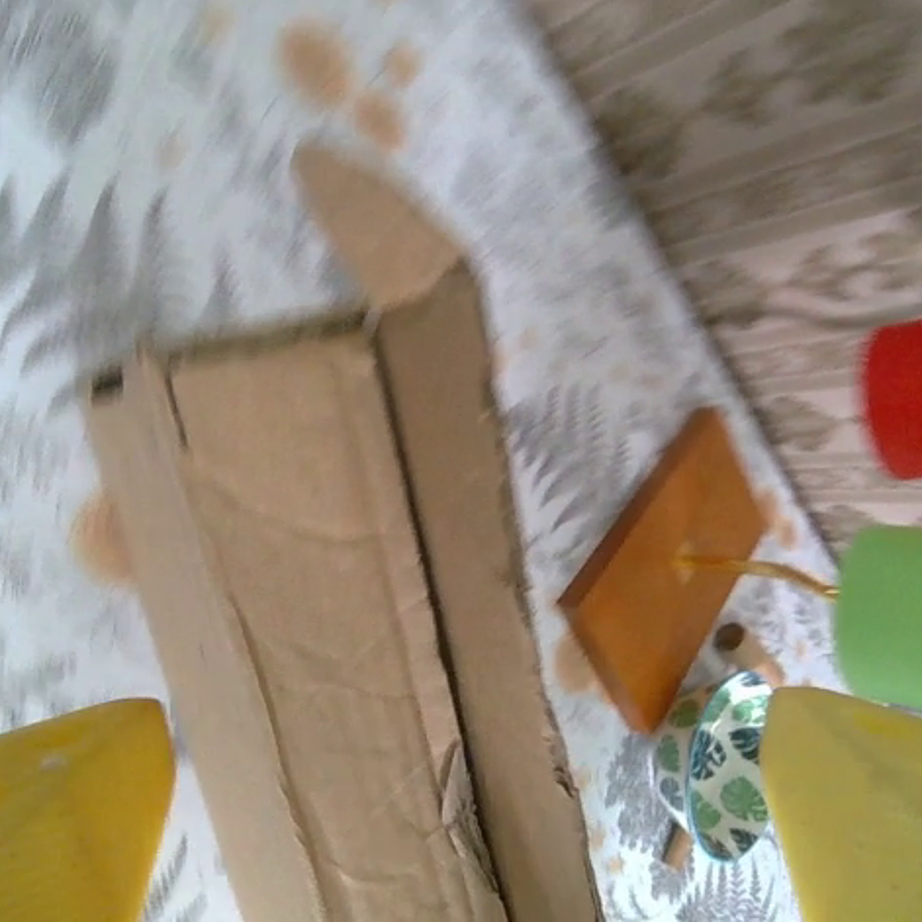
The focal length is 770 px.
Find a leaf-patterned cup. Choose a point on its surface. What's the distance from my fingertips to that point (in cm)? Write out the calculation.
Where the fingertips would meet: at (467, 732), depth: about 9.4 cm
Leaf-patterned cup: at (727, 764), depth: about 54.7 cm
Forward = object depth - fingertip depth = 54.7 - 9.4 = 45.3 cm
Right of the fingertips: about 19.6 cm
Down from the fingertips: about 19.0 cm
Distance = sqrt(forward^2 + right^2 + down^2) = sqrt(45.3^2 + 19.6^2 + 19.0^2) = 52.9 cm
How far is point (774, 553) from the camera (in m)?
0.657
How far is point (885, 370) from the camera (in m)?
0.373
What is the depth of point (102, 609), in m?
0.297
